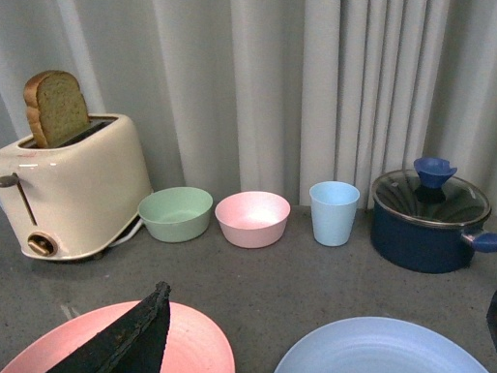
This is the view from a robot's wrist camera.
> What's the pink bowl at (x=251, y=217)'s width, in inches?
I'd say 4.4 in.
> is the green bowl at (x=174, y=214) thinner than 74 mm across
No.
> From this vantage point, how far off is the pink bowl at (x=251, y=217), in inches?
25.4 in, roughly.
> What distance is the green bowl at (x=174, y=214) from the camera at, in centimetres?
65.6 cm.
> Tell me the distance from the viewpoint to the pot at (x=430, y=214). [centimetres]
It's about 51.9 cm away.
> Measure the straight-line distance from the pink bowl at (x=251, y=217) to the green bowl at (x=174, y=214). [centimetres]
That's roughly 13.4 cm.
